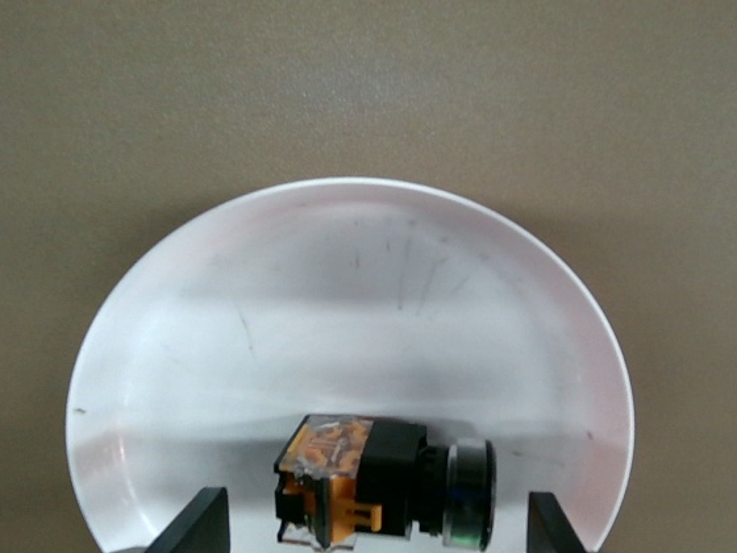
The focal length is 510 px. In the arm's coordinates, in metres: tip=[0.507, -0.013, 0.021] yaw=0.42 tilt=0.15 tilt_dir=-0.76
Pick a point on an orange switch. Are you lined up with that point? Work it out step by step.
Orange switch: pixel (382, 482)
Spot straight below the gripper: (382, 503)
Gap right in the image ≈ 0.000 m
Gap up in the image ≈ 0.013 m
Image right, in the arm's axes = (cos(yaw), sin(yaw)) = (cos(0.42), sin(0.42)) = (0.913, 0.408)
Image up, in the arm's axes = (-sin(yaw), cos(yaw)) = (-0.408, 0.913)
Move = gap right × image right + gap up × image up = 0.000 × (0.913, 0.408) + 0.013 × (-0.408, 0.913) = (-0.005, 0.012) m
Goal = tip + move = (0.507, -0.013) + (-0.005, 0.012) = (0.502, -0.001) m
Length of the move = √((-0.005)² + 0.012²) = 0.013 m
Lined up (within 0.02 m)? 0.013 < 0.02, so yes
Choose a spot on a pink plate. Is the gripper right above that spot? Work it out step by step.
Pink plate: pixel (190, 329)
Spot straight below the gripper: (382, 503)
Gap right in the image ≈ -0.061 m
Gap up in the image ≈ 0.054 m
Image right, in the arm's axes = (cos(yaw), sin(yaw)) = (cos(0.42), sin(0.42)) = (0.913, 0.408)
Image up, in the arm's axes = (-sin(yaw), cos(yaw)) = (-0.408, 0.913)
Move = gap right × image right + gap up × image up = -0.061 × (0.913, 0.408) + 0.054 × (-0.408, 0.913) = (-0.078, 0.024) m
Goal = tip + move = (0.507, -0.013) + (-0.078, 0.024) = (0.429, 0.011) m
Length of the move = √((-0.078)² + 0.024²) = 0.082 m
Lined up (within 0.02 m)? 0.082 ≥ 0.02, so no
